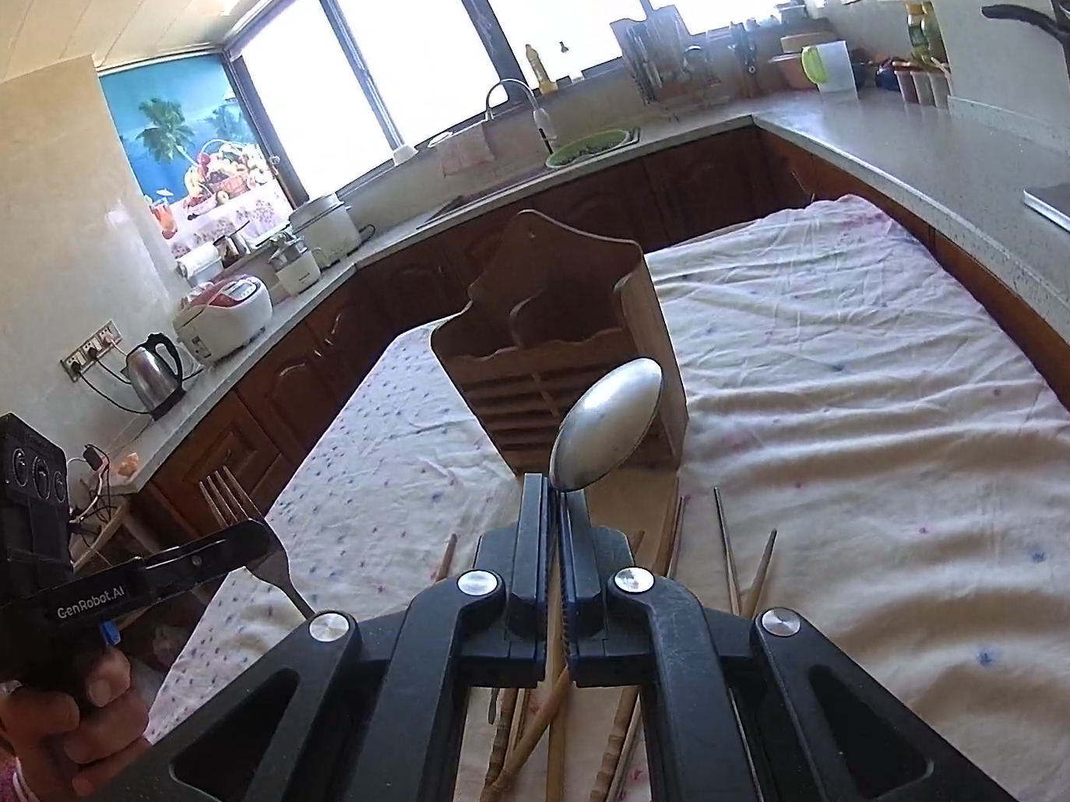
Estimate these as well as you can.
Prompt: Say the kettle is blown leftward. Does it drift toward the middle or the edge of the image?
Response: the edge

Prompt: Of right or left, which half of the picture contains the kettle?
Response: left

